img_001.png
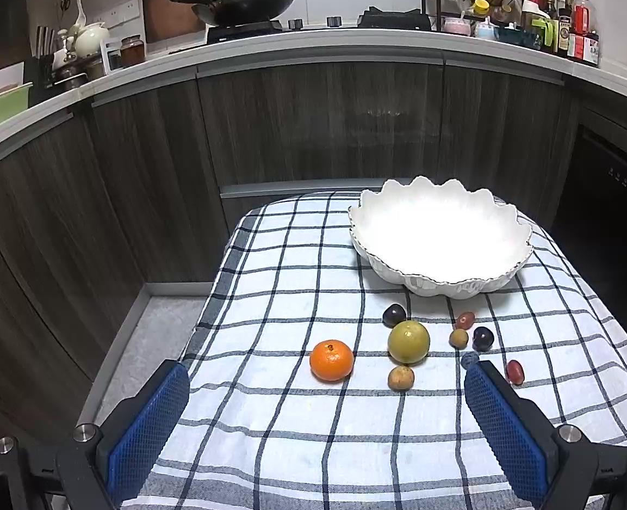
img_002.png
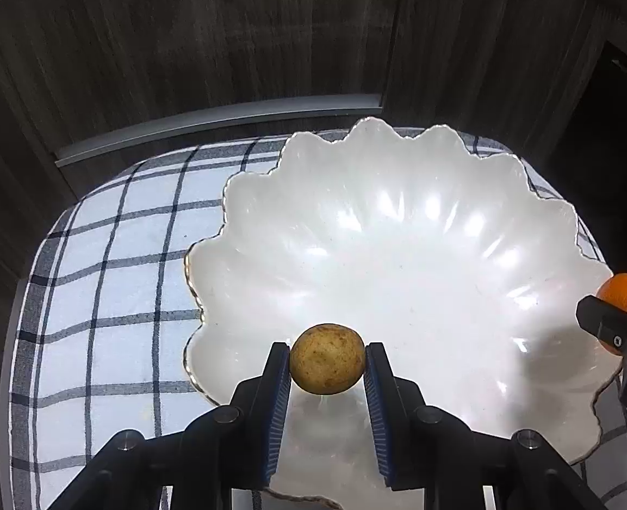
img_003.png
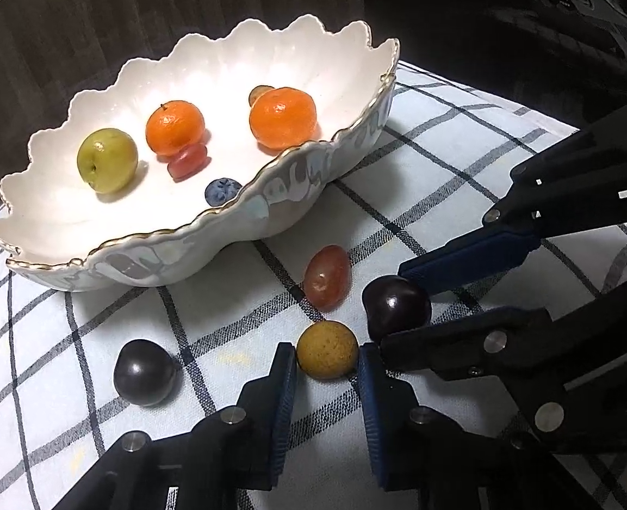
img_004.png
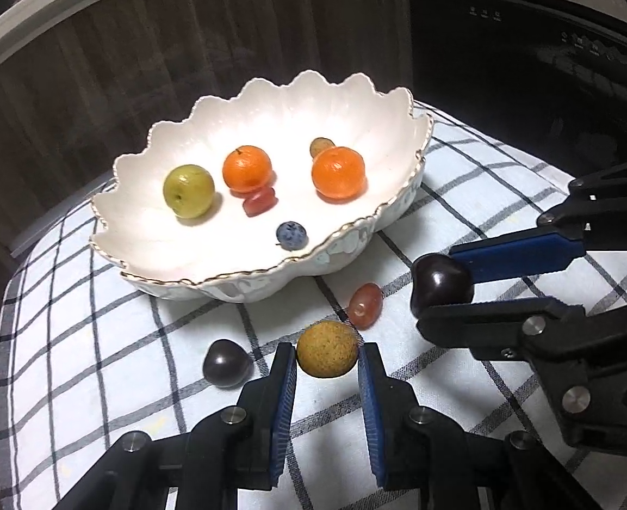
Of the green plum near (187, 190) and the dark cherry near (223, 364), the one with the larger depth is the green plum.
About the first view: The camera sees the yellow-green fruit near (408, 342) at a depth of 33.9 centimetres.
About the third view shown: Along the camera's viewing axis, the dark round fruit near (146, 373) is 11.7 centimetres out.
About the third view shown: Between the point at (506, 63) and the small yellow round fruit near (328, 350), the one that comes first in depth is the small yellow round fruit near (328, 350).
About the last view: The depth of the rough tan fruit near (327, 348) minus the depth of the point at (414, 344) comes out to -7.2 centimetres.
